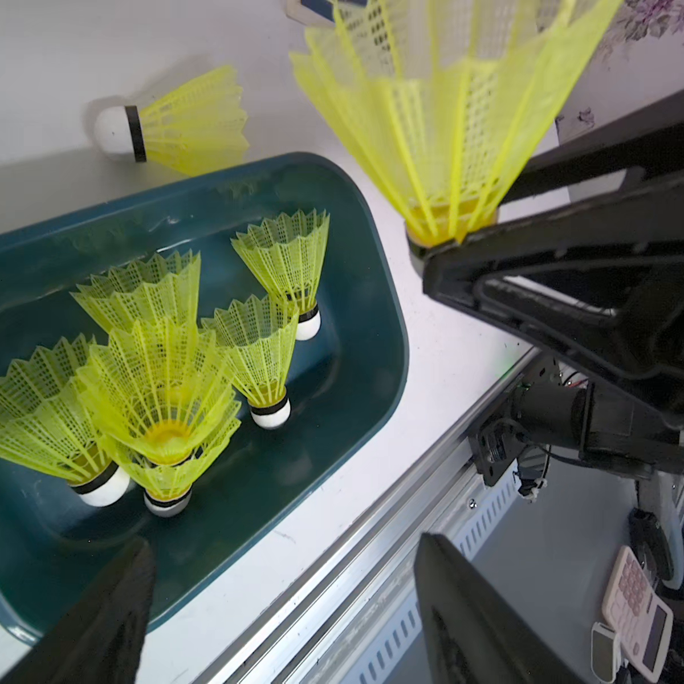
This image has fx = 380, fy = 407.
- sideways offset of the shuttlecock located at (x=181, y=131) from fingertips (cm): left: 6.0
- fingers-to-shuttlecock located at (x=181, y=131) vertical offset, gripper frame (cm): up: 8.7
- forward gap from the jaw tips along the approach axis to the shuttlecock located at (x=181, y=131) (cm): 17.1
